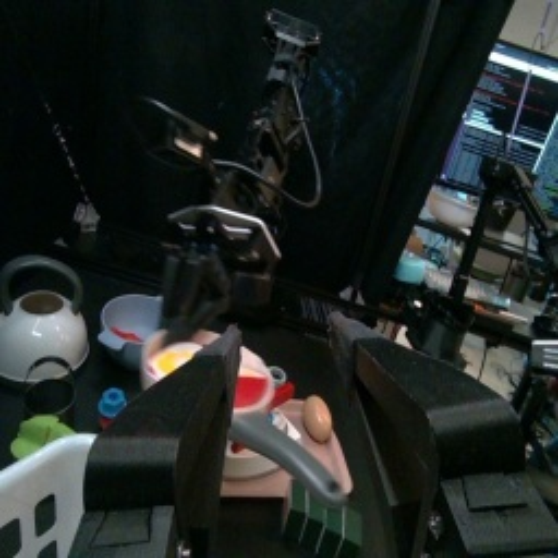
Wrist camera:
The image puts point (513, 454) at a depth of seven centimetres.
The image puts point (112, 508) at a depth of seven centimetres.
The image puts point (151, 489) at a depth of seven centimetres.
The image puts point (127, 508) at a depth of seven centimetres.
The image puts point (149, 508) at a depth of seven centimetres.
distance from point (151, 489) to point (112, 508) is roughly one centimetre
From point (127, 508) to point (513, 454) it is eight centimetres.
